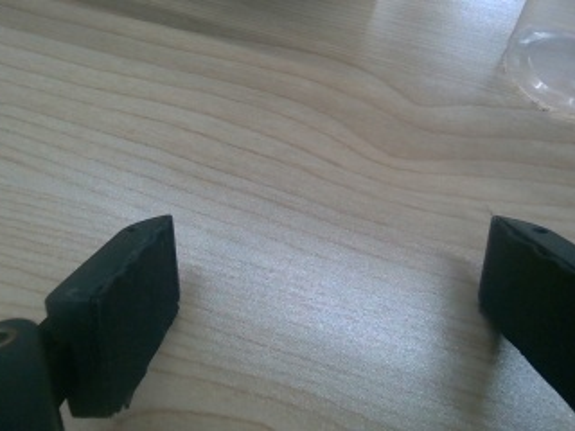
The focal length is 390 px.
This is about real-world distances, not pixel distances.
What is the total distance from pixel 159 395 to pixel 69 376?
36 millimetres

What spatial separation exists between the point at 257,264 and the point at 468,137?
0.081 m

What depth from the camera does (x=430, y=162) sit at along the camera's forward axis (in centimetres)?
12.3

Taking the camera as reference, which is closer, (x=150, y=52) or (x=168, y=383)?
(x=168, y=383)

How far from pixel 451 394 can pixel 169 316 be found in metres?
0.069

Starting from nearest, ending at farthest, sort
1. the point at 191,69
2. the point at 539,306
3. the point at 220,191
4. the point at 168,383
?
1. the point at 539,306
2. the point at 168,383
3. the point at 220,191
4. the point at 191,69

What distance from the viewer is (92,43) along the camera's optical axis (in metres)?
0.153

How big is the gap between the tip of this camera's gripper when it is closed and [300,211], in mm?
11

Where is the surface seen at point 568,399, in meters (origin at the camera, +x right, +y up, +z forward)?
(0.048, -0.031, 0.065)

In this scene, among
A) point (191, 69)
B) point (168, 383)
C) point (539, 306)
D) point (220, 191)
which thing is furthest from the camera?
point (191, 69)

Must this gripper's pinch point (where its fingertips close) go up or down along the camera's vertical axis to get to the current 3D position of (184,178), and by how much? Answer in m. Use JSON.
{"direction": "up", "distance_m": 0.018}

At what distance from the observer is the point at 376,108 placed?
134mm

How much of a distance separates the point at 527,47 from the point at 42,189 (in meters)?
0.178

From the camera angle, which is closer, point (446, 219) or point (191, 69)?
point (446, 219)

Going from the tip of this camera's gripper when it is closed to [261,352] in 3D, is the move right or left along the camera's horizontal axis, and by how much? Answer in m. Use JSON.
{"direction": "left", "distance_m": 0.018}

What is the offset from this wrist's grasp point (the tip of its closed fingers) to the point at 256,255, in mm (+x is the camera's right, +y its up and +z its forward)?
(-20, -5, -3)

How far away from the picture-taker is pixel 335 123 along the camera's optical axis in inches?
5.18

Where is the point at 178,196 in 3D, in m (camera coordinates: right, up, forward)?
(-0.033, 0.006, 0.119)

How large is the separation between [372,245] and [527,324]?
4.4 cm

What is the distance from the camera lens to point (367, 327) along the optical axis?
9.9 centimetres

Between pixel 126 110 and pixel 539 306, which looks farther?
pixel 126 110

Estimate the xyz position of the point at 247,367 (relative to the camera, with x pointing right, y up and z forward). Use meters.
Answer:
(-0.010, -0.037, 0.095)

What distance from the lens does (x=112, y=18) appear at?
0.160 metres

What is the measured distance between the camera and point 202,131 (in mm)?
131

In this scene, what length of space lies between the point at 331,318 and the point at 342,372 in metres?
0.013

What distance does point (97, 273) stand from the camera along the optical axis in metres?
0.065

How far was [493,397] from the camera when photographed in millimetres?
91
